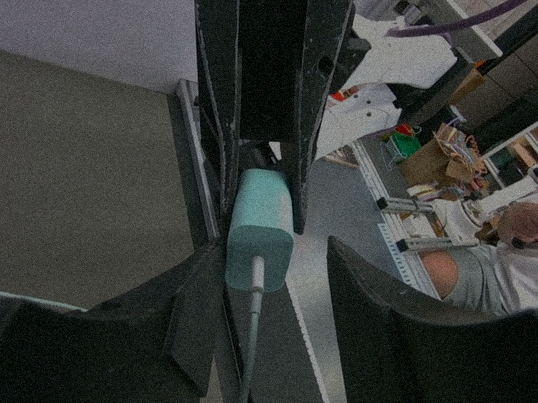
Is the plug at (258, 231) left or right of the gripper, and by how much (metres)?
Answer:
For the plug at (258, 231): 0.007 meters left.
